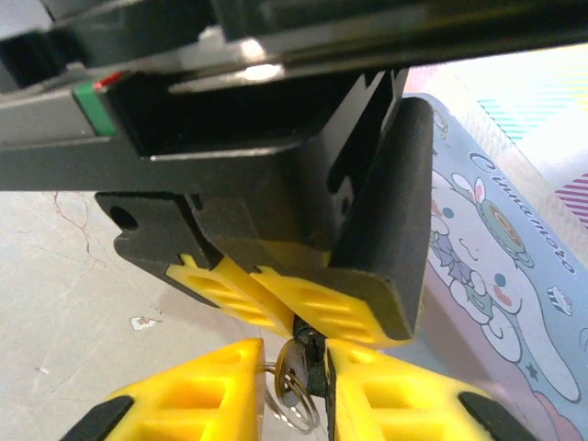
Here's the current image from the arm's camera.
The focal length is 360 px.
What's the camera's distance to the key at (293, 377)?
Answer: 94 millimeters
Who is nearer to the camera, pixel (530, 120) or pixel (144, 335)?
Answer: pixel (144, 335)
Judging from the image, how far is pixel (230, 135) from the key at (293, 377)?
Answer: 71 millimeters
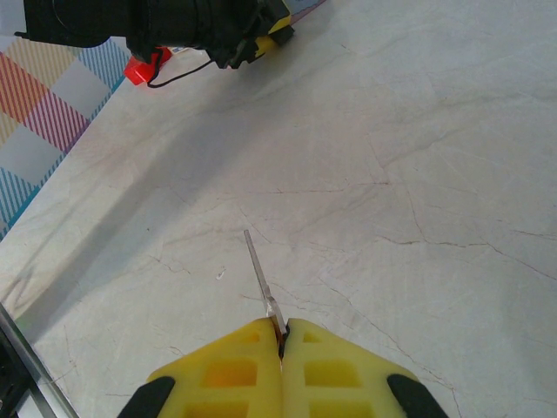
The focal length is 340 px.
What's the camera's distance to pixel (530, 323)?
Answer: 177 millimeters
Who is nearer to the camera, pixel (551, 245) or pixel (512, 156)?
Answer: pixel (551, 245)
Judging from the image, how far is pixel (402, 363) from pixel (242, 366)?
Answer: 160 millimeters
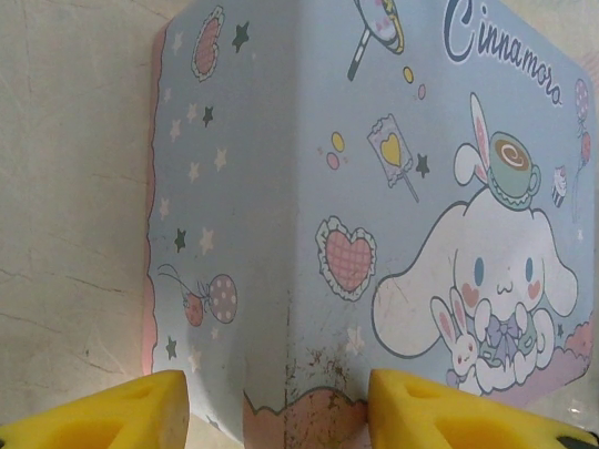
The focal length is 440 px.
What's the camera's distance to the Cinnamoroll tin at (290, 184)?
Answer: 84 millimeters
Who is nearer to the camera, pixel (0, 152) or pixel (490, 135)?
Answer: pixel (0, 152)
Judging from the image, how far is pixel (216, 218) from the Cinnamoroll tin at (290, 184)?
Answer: 26 millimeters
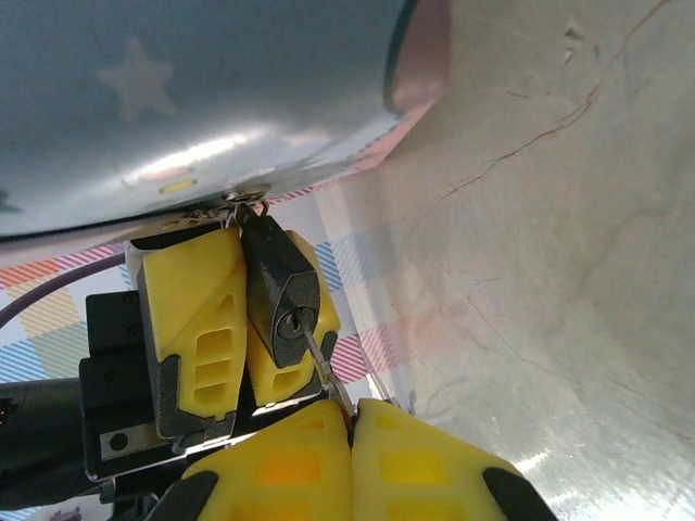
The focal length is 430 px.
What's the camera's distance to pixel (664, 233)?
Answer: 59 millimeters
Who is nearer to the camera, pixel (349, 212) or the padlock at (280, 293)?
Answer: the padlock at (280, 293)
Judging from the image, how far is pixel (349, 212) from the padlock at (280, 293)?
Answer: 252 millimeters
